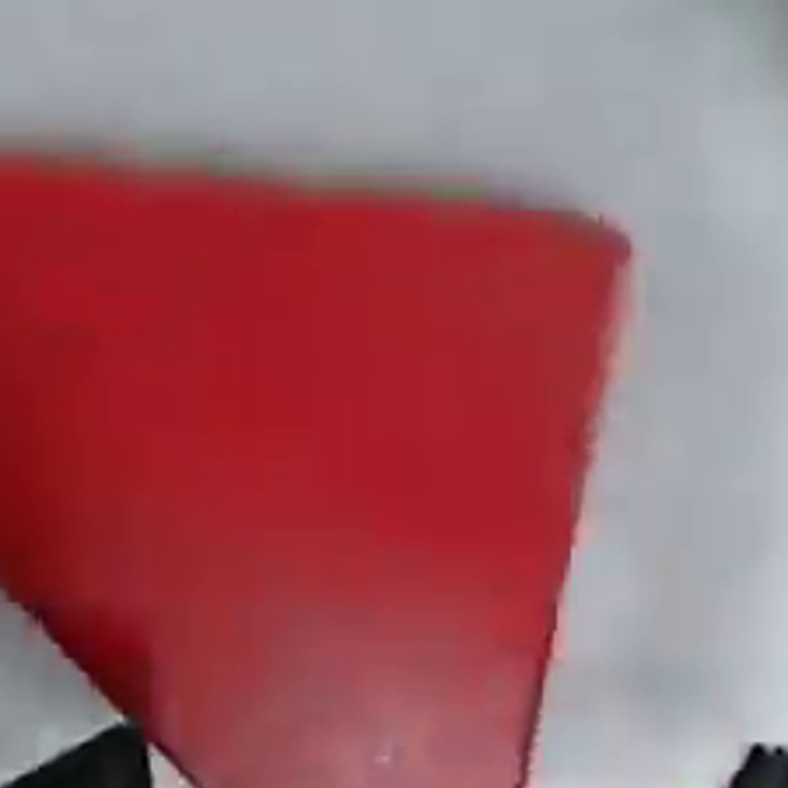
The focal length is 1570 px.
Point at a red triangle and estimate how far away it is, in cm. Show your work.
Position in the image: (257, 432)
Opposite edges: (22, 602), (437, 200)
Size in pixels = √((437 − 22)² + (602 − 200)²) = 578 px
Real size ≈ 4.3 cm
Distance from the camera = focal length × real size / size in pixels = 1570 × 4.3 / 578 = 11.7 cm
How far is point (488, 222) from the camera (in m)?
0.107
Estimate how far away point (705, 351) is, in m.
0.113
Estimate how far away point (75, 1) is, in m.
0.104
